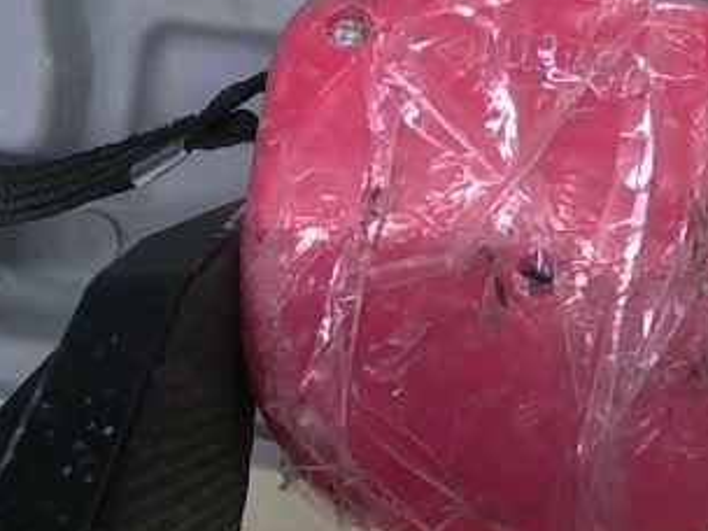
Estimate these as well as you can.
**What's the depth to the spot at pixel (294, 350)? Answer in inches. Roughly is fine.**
approximately 3 in

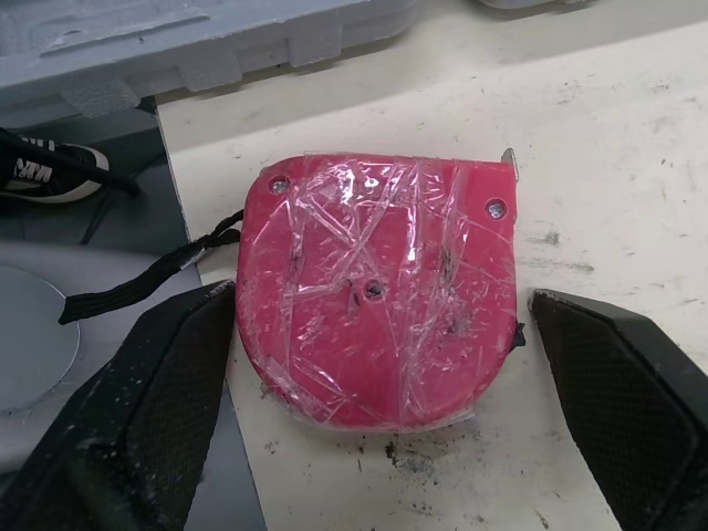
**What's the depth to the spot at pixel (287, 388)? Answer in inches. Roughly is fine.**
approximately 3 in

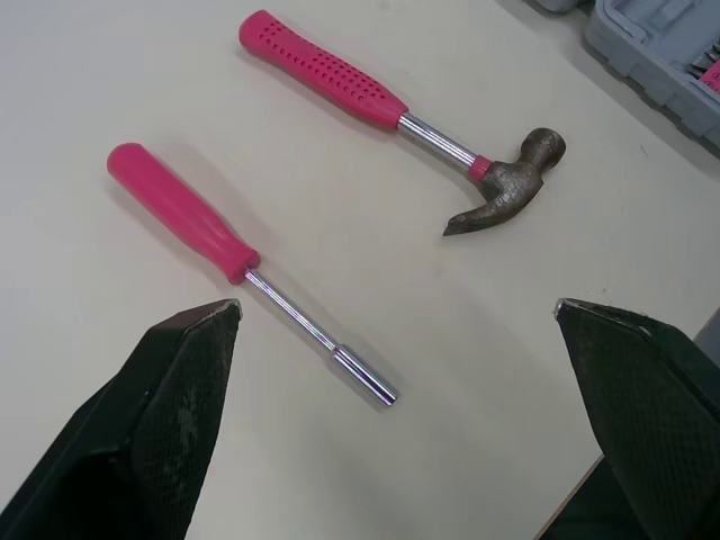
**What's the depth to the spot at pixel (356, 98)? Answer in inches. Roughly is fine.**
approximately 9 in

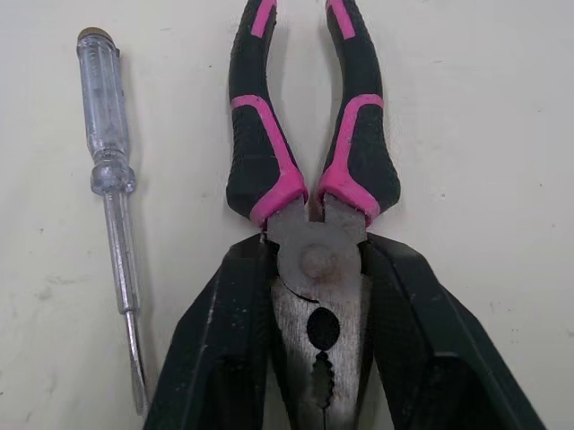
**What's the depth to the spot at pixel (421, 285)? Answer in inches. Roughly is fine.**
approximately 3 in

